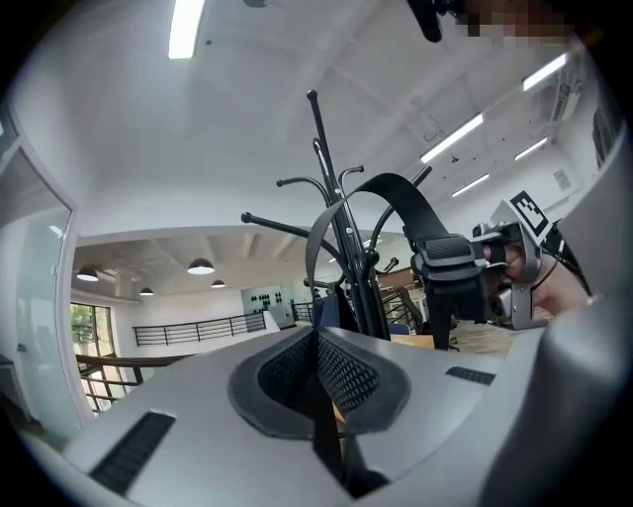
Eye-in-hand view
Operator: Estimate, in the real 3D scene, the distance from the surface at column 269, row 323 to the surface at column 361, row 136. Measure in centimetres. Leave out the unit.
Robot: 695
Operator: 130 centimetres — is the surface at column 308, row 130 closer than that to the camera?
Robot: No.
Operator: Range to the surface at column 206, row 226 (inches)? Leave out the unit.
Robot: 49
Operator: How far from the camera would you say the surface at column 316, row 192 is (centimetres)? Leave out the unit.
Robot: 212
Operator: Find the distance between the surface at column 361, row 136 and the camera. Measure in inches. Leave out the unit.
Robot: 87
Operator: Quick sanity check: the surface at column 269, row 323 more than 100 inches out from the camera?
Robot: Yes.
